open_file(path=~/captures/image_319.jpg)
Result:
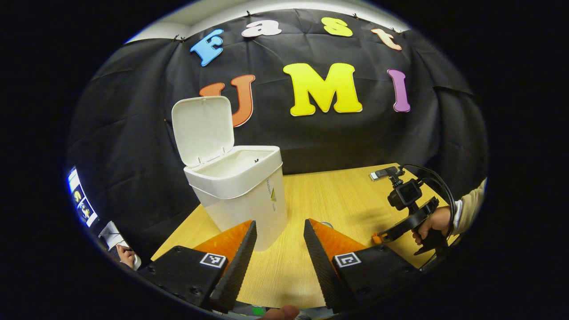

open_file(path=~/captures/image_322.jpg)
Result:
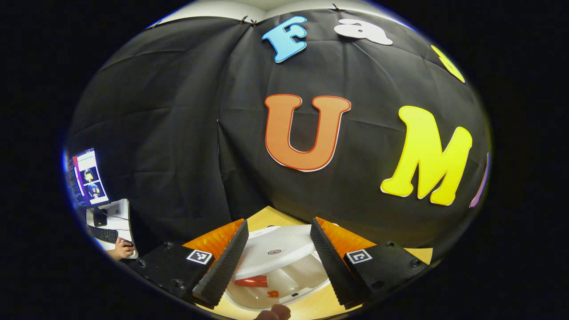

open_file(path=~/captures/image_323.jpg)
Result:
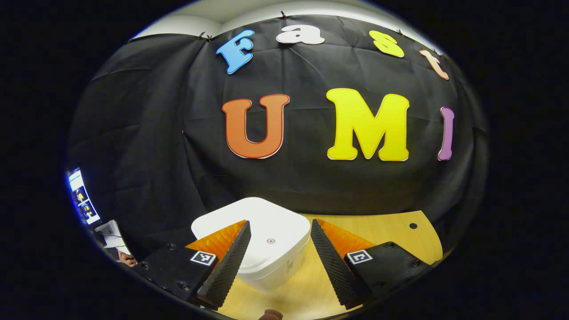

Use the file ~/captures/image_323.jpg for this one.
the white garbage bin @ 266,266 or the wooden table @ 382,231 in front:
The white garbage bin
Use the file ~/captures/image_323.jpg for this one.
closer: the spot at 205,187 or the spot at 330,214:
The spot at 330,214
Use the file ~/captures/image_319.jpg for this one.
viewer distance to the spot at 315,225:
13 centimetres
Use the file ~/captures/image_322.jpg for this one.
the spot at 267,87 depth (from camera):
49 centimetres
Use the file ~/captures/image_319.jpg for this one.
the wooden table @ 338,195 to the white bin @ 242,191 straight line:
41 centimetres
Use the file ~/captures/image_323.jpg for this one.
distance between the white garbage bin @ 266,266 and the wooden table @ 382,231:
57 centimetres
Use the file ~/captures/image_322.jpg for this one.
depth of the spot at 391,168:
32 centimetres
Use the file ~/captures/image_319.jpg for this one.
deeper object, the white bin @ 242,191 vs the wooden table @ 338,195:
The wooden table
